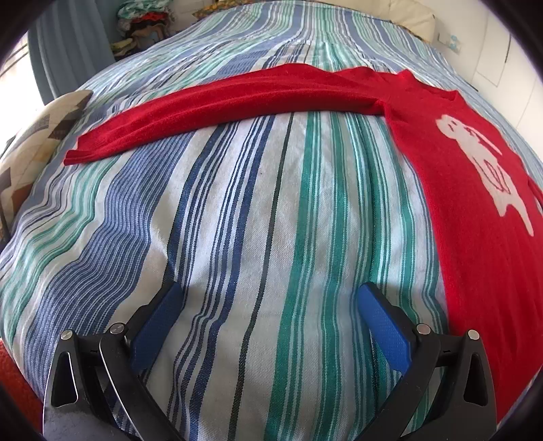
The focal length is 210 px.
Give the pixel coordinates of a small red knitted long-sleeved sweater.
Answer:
[457, 189]

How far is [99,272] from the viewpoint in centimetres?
9.2

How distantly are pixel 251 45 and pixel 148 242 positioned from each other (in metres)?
0.486

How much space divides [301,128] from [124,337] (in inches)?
6.61

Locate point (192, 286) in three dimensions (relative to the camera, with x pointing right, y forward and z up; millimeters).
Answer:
(-38, 97, -31)

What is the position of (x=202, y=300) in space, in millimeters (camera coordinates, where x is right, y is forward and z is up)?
(-32, 94, -37)

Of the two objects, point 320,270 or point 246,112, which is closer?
point 320,270

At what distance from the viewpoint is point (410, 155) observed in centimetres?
13.0

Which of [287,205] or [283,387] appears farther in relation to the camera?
[287,205]

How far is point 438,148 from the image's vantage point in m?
0.141

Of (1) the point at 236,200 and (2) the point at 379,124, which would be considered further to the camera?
(2) the point at 379,124

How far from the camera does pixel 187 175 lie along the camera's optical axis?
125 mm

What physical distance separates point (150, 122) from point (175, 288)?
152mm

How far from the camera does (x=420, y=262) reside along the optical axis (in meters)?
0.090

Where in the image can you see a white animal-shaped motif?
(482,163)

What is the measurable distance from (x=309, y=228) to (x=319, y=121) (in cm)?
10.1

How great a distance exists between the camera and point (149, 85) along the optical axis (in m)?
0.247

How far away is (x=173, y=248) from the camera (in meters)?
0.104

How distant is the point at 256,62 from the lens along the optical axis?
25.2cm
